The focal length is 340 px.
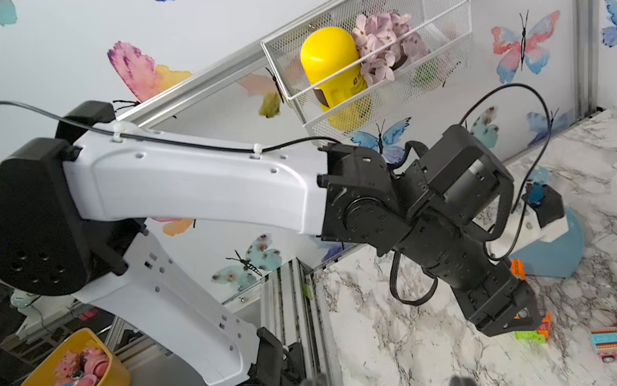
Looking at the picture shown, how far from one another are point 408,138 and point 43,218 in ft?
1.919

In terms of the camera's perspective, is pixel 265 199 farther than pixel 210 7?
No

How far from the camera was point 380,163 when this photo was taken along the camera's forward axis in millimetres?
298

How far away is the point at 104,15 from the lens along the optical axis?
562 mm

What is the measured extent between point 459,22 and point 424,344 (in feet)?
1.403

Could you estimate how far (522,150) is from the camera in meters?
0.715

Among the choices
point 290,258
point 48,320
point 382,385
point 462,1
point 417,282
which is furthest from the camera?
point 48,320

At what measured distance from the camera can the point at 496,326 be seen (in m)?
0.303

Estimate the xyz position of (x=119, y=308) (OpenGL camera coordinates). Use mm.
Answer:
(-164, -98, -343)

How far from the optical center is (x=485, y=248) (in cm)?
30.8

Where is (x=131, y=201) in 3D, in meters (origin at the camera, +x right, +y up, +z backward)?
(-0.123, -0.007, -0.278)

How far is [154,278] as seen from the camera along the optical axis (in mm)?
347

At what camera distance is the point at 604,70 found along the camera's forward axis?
594 mm

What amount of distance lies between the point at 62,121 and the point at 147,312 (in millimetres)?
166

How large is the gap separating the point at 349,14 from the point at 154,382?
728 millimetres

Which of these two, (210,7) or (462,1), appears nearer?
(462,1)

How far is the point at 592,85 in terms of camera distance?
62.7 cm

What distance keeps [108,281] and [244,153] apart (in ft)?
0.526

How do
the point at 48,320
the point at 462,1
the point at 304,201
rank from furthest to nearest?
the point at 48,320
the point at 462,1
the point at 304,201

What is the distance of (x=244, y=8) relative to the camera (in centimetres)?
57.1

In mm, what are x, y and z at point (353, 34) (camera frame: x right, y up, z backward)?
(63, 195, -454)

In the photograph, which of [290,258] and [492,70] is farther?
[290,258]

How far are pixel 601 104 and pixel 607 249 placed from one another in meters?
0.388
